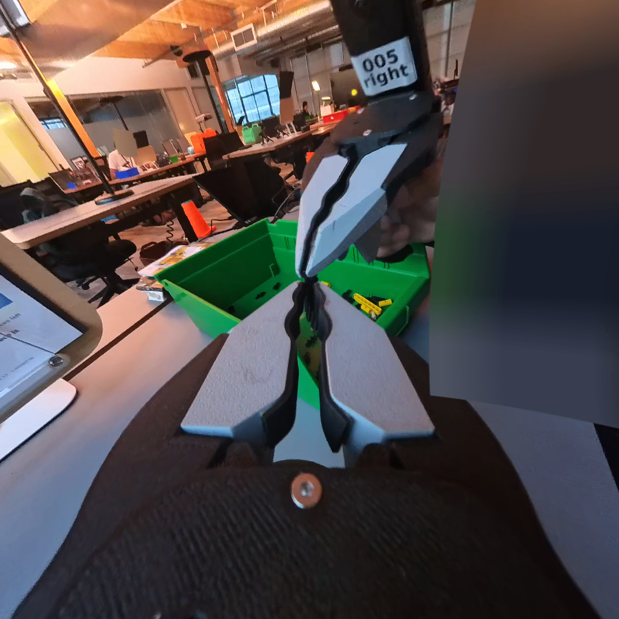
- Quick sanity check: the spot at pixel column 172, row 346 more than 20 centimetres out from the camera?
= Yes
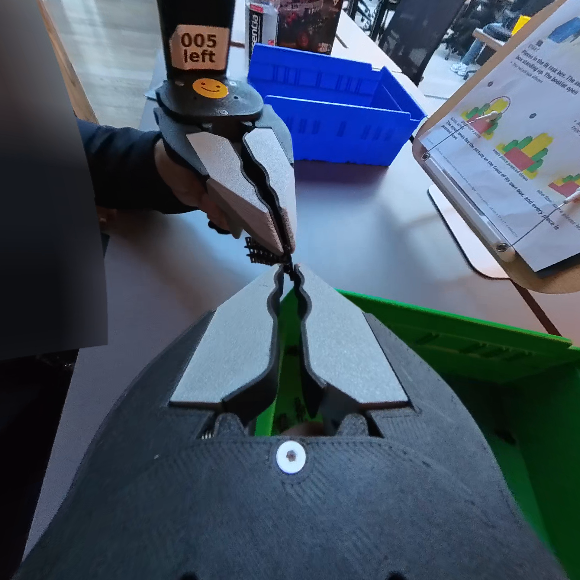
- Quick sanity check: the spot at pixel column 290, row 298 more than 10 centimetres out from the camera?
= Yes
